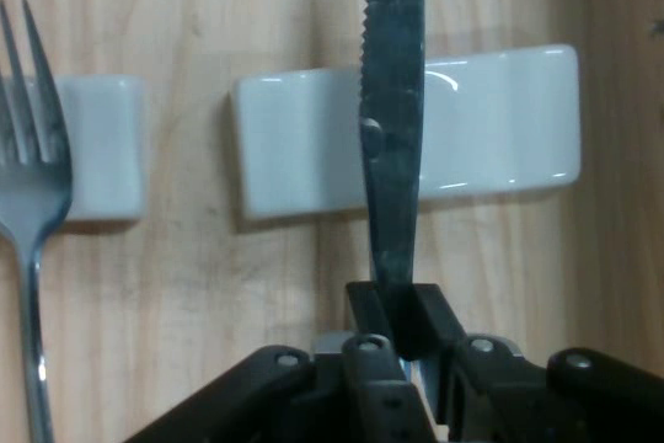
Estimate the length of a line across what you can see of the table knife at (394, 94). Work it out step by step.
Actual span ≈ 1.5 cm
Edge pixels: (361, 93), (423, 95)
Span in the image = √((423 − 361)² + (95 − 93)²) = 62 px
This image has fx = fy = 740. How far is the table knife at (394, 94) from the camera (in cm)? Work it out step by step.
Distance = focal length × actual span / span in the image = 740 × 1.5 / 62 = 17.9 cm
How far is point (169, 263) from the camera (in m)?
0.233
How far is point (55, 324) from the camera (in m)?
0.231
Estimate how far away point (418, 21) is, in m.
0.176
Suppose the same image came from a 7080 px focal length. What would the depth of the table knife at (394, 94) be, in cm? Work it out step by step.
Distance = focal length × actual span / span in the image = 7080 × 1.5 / 62 = 171.3 cm
